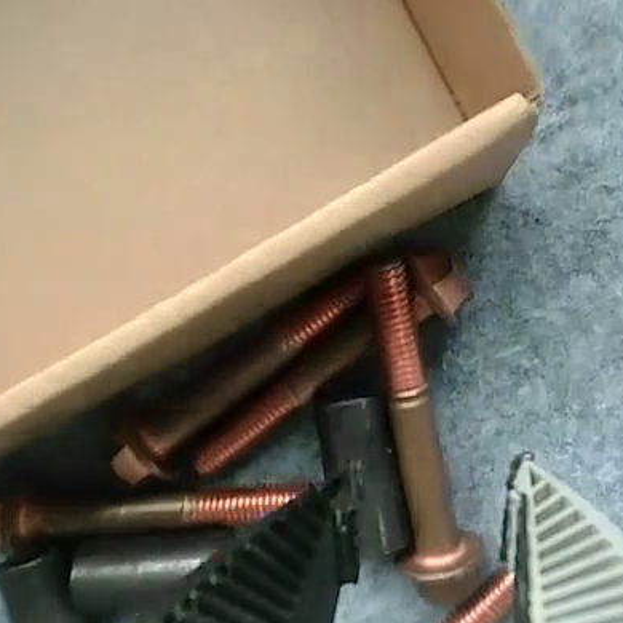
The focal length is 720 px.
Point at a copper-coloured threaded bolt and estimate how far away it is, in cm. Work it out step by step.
Pixel: (162, 432)
Edge pixels: (119, 475), (342, 279)
Size in pixels = sqrt((342 - 119)**2 + (475 - 279)**2) = 297 px
Physical size ~ 6.5 cm
Distance from the camera = focal length * physical size / size in pixels = 720 * 6.5 / 297 = 15.8 cm
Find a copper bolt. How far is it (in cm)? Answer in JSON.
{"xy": [478, 615], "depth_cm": 16.5}
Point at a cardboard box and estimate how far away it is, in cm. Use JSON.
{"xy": [120, 176], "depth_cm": 16.5}
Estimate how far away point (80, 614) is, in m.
0.164
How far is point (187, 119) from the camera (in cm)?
16.4
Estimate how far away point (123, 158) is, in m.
0.165
